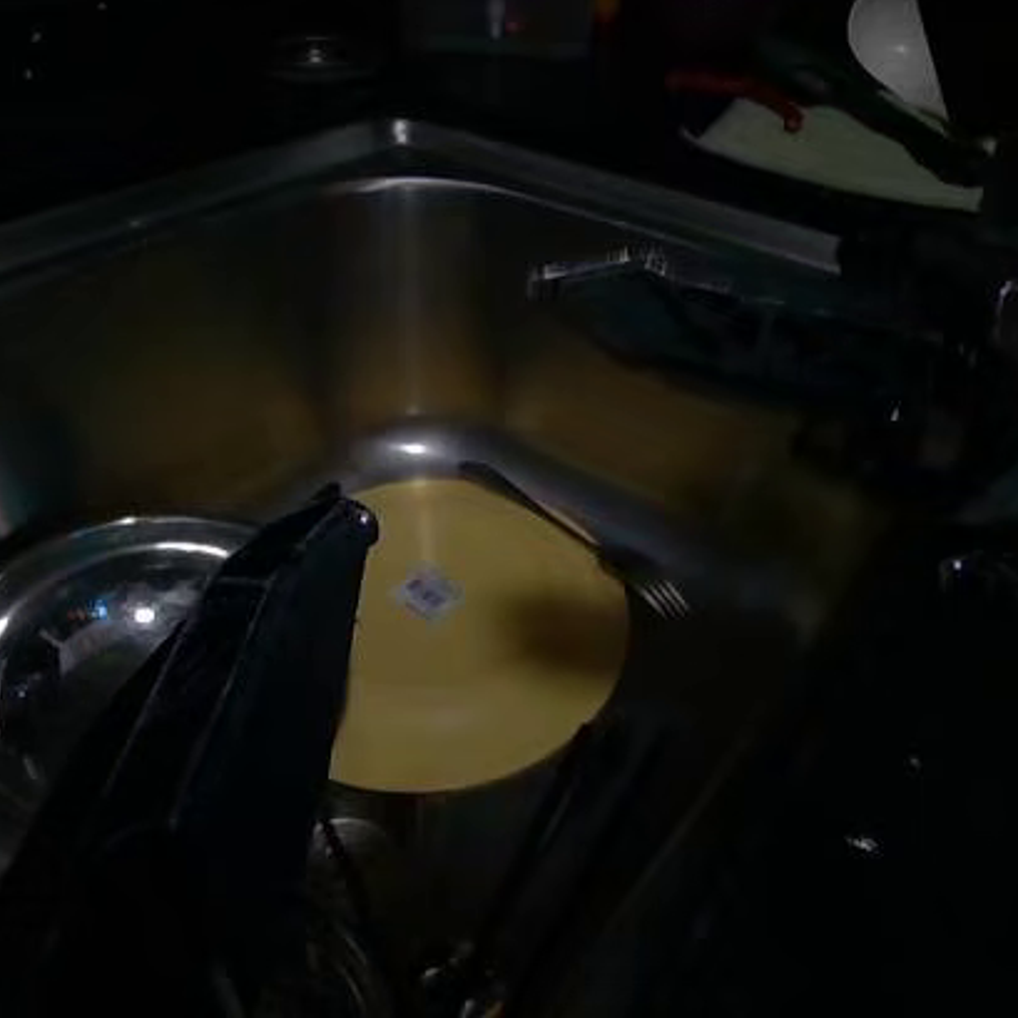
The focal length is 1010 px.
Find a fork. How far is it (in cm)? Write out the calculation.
Location: (625, 563)
Opposite edges: (476, 461), (691, 613)
Apparent span = √((691 − 476)² + (613 − 461)²) = 263 px
Physical span ≈ 15.6 cm
Depth = focal length × physical span / apparent span = 1010 × 15.6 / 263 = 59.9 cm
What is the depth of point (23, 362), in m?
0.41
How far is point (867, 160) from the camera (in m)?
0.53
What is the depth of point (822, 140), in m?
0.55
